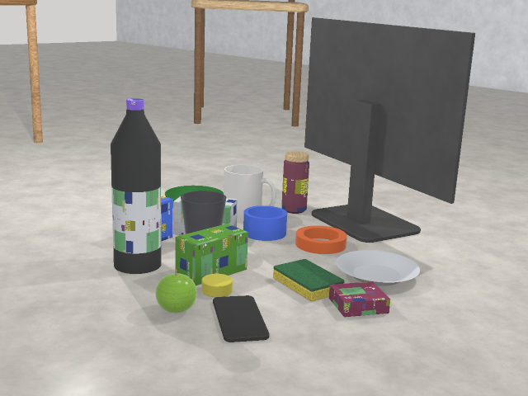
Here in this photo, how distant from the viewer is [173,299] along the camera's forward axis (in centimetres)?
106.9

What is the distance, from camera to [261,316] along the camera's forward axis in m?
1.087

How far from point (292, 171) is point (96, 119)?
4.275ft

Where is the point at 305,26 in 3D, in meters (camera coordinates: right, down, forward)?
(0.297, -1.219, 4.864)

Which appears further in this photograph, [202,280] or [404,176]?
[404,176]

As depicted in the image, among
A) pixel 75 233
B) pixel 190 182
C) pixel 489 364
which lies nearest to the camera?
pixel 489 364

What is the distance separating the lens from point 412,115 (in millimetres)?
1384

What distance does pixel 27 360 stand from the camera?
94.4cm

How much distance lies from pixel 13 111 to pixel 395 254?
193.1 cm

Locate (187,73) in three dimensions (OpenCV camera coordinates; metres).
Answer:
(-0.467, -0.766, 4.183)

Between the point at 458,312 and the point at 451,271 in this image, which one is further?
the point at 451,271

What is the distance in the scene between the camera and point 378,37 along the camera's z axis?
1447 millimetres

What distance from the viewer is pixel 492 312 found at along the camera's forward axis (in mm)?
1149

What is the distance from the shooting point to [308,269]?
48.50 inches

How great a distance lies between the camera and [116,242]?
1239mm

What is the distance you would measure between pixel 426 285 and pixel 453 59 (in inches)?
16.59

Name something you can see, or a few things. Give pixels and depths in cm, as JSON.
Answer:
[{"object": "bottle", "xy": [136, 193], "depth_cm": 119.8}, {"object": "jar", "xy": [295, 182], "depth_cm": 158.8}]

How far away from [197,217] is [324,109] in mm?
499
